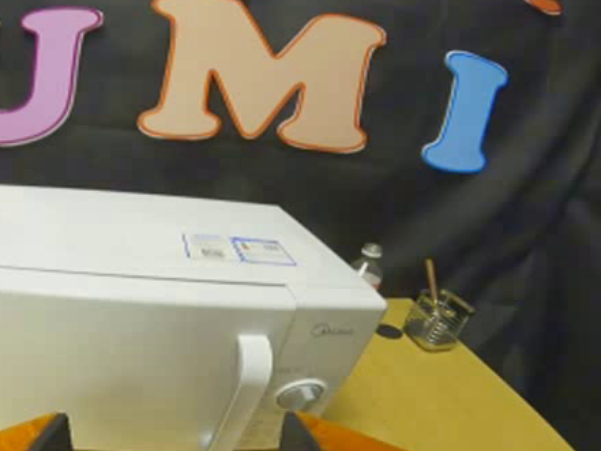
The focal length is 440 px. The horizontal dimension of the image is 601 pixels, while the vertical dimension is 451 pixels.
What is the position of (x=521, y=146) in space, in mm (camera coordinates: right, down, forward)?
(406, -162, 702)

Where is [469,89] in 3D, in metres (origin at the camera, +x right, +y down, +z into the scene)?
(0.301, -0.259, 0.673)

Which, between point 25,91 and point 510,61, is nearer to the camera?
point 25,91

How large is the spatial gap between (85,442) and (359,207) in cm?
55.3

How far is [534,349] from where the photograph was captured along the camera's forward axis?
0.82 meters

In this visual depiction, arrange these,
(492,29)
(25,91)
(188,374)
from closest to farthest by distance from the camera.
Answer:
1. (188,374)
2. (25,91)
3. (492,29)

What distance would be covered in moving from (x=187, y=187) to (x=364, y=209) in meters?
0.29

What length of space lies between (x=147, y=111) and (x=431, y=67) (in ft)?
1.50

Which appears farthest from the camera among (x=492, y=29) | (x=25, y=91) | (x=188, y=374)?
(x=492, y=29)

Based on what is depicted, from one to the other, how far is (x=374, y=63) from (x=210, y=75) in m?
0.26

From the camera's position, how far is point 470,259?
754 mm

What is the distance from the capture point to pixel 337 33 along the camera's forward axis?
605 mm

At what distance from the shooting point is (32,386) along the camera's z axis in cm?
25.3

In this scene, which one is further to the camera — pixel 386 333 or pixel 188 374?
pixel 386 333

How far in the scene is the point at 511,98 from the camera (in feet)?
2.26

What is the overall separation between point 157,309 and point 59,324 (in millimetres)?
67

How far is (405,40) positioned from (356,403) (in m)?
0.61

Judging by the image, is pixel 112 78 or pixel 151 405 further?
pixel 112 78

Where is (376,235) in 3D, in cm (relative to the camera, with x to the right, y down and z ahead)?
(13.1, 1.7, 73.3)

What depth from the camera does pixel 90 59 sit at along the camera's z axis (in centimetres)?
52.0

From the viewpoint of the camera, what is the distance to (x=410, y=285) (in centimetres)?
78.8

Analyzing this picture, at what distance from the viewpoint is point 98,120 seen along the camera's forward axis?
0.55 meters

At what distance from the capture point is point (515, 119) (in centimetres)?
70.0
